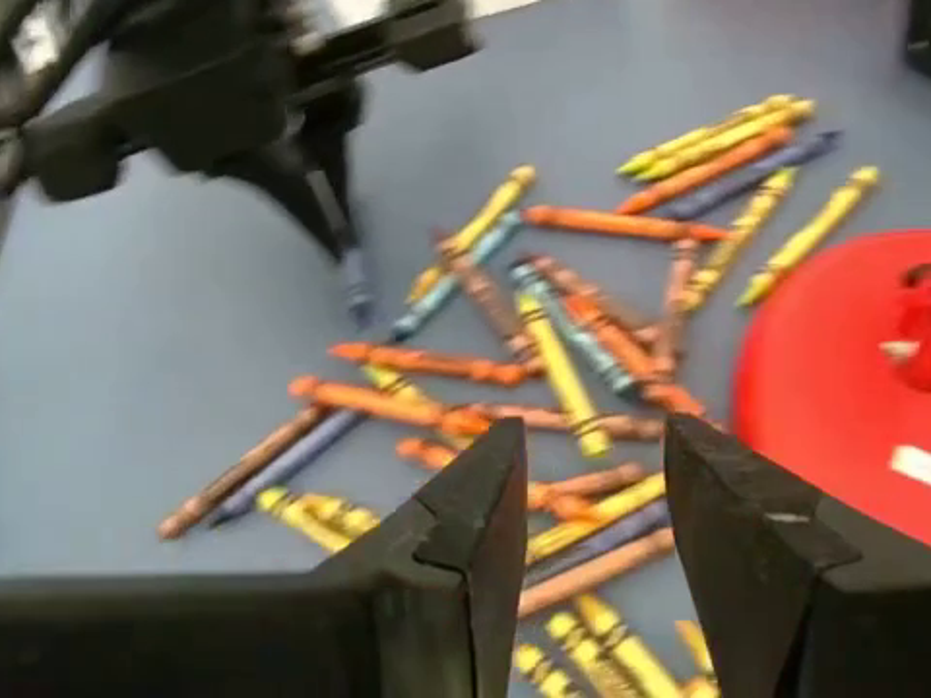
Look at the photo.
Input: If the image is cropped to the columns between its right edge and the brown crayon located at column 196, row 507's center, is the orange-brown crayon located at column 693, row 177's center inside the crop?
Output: yes
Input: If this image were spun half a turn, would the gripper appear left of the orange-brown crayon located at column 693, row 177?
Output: no
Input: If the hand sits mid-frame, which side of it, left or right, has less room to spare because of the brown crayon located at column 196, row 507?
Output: left
